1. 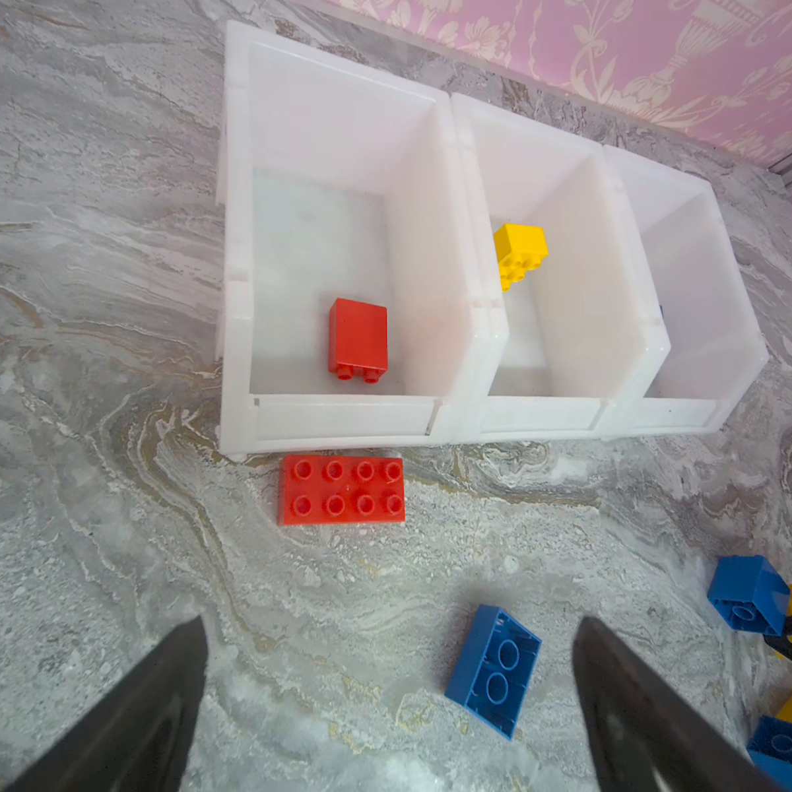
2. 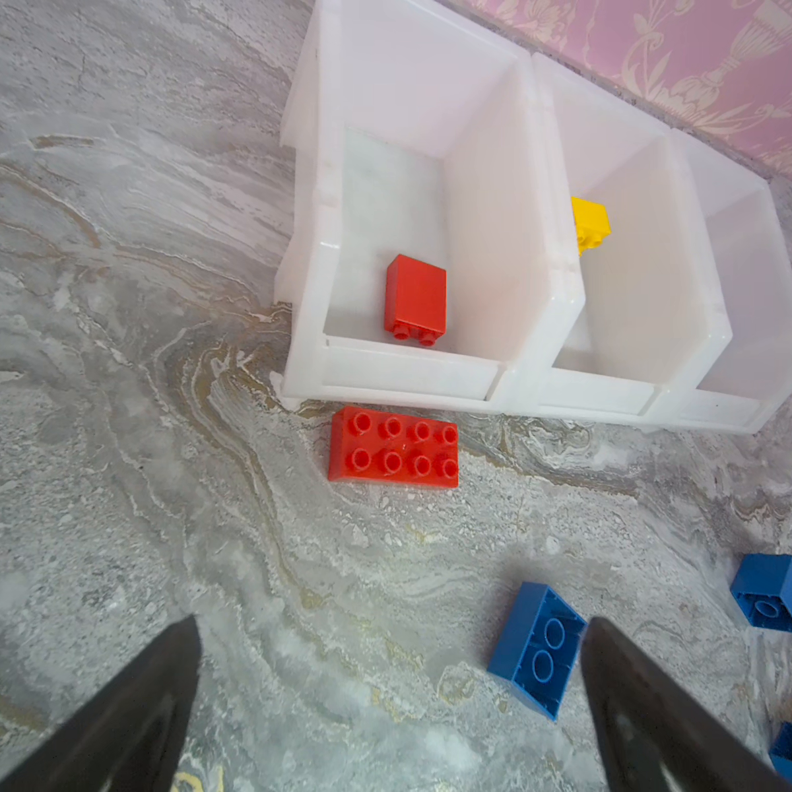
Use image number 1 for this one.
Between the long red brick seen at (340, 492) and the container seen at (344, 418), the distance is 0.038 m.
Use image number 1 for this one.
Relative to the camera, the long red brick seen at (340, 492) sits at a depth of 0.227 m.
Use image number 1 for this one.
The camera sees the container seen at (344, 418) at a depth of 0.216 m.
